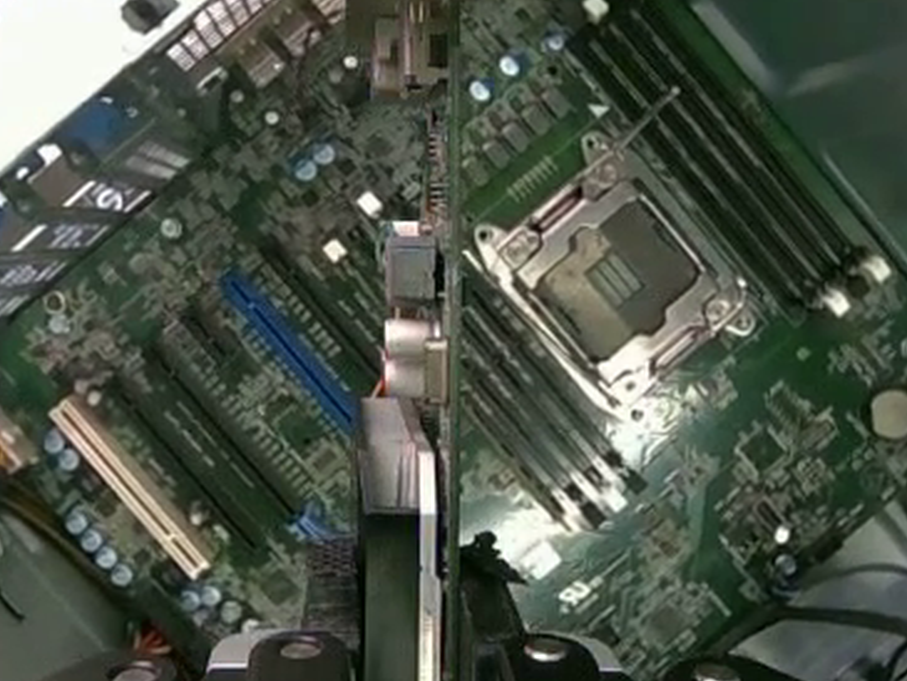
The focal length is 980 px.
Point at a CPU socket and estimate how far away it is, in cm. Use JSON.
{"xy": [612, 272], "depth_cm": 38.5}
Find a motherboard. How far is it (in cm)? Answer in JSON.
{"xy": [704, 379], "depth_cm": 38.9}
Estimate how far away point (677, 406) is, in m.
0.389
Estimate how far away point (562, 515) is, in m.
0.390
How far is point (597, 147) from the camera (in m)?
0.385
